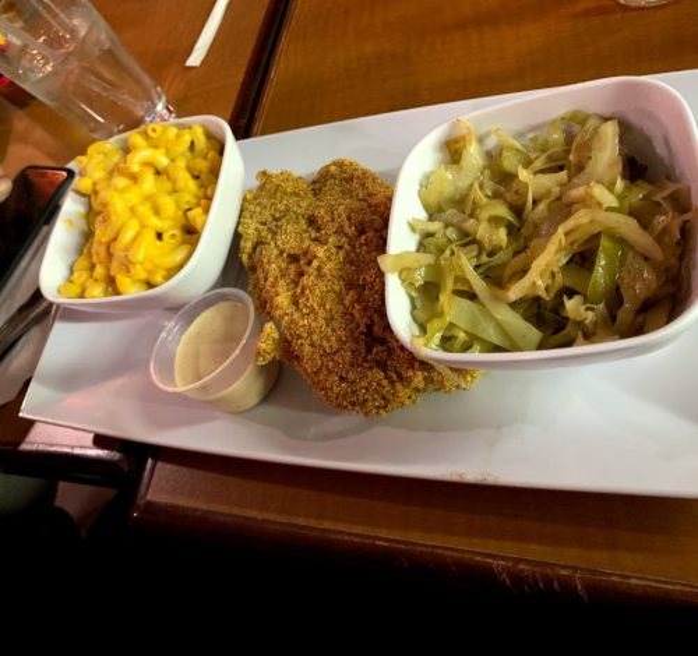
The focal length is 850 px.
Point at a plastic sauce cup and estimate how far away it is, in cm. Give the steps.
Position in the image: (214, 353)
Edge pixels: (186, 306), (247, 408)
Apparent span = √((247 - 186)² + (408 - 306)²) = 119 px
Actual span ≈ 6.5 cm
Distance from the camera = focal length × actual span / apparent span = 850 × 6.5 / 119 = 46.4 cm
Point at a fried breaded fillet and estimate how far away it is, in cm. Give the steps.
Position in the image: (331, 288)
Edge pixels: (284, 173), (381, 413)
Apparent span = √((381 - 284)² + (413 - 173)²) = 259 px
Actual span ≈ 12.9 cm
Distance from the camera = focal length × actual span / apparent span = 850 × 12.9 / 259 = 42.3 cm
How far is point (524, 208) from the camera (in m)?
0.403
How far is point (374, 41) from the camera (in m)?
0.571
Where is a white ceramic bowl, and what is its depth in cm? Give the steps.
Position in the image: (189, 272)
Edge pixels: (45, 296), (242, 190)
Apparent span = √((242 - 45)² + (296 - 190)²) = 224 px
Actual span ≈ 12.6 cm
Distance from the camera = focal length × actual span / apparent span = 850 × 12.6 / 224 = 47.8 cm
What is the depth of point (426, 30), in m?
0.558
